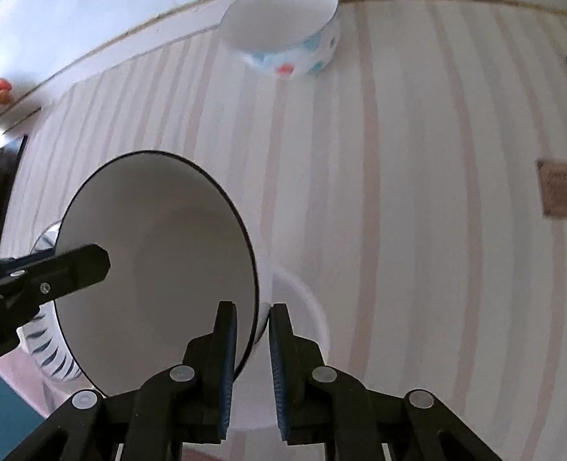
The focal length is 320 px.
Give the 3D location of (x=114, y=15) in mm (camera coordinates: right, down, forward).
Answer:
(-215, -288, 307)

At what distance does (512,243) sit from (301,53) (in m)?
0.220

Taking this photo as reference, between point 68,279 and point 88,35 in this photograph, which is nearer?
point 68,279

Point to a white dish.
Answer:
(294, 319)

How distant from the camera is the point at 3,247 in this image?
428mm

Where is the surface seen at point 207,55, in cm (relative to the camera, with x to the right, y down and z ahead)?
(-8.5, -20.7, 32.8)

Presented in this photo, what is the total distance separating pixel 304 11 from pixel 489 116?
0.192 meters

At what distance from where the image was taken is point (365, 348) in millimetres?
214

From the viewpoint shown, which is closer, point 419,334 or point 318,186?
point 419,334

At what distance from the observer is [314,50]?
23.5 centimetres

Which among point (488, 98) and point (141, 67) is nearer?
point (488, 98)

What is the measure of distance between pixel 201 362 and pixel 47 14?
489 mm

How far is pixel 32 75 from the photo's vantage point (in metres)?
0.399

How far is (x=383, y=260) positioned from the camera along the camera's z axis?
0.734ft

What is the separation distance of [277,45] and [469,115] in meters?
0.179

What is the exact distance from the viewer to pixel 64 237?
0.138 m

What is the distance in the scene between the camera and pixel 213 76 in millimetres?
317

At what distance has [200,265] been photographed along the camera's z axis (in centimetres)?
14.9
